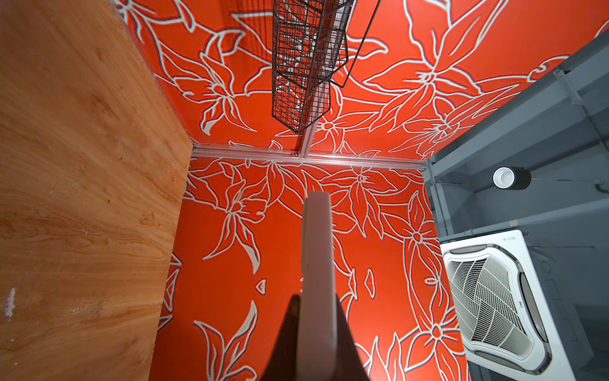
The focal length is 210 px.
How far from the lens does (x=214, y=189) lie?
0.766 meters

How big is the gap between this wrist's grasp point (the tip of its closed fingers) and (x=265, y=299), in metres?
0.663

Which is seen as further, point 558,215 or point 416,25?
point 558,215

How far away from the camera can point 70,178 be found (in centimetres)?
29.1

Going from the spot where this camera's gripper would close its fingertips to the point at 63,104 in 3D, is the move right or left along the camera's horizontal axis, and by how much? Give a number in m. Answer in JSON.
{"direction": "left", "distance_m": 0.320}

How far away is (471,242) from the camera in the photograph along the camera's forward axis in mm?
1930

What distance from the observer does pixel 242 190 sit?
78.2cm

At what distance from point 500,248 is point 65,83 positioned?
2.391 meters

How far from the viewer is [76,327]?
1.016 ft

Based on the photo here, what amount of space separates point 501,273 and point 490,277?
10.9 centimetres

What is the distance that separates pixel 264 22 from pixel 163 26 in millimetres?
198

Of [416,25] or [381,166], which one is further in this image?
[381,166]

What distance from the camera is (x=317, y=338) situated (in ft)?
0.207

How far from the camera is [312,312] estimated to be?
6.8 centimetres

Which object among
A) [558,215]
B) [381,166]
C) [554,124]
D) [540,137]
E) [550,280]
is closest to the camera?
[381,166]

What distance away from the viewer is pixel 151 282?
49.9cm

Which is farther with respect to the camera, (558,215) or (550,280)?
(550,280)

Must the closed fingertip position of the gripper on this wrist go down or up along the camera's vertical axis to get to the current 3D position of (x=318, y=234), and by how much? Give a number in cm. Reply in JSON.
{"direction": "up", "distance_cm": 3.2}

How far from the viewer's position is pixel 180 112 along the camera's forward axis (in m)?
0.627

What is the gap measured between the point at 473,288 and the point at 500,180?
90.9 cm

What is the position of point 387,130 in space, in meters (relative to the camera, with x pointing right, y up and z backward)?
(0.269, 0.168, -0.736)

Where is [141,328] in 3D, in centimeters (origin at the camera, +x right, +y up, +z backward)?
(-36.8, -29.6, -46.6)

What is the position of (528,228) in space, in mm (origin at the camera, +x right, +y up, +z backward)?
(1730, -338, -1687)

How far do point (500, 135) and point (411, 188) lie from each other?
1860 millimetres

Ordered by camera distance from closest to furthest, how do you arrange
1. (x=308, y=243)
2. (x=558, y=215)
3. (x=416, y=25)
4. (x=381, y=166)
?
(x=308, y=243) → (x=416, y=25) → (x=381, y=166) → (x=558, y=215)

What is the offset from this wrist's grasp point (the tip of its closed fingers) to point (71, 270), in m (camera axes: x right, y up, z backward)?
(-0.332, -0.064, -0.204)

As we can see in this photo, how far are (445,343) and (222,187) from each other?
0.913 m
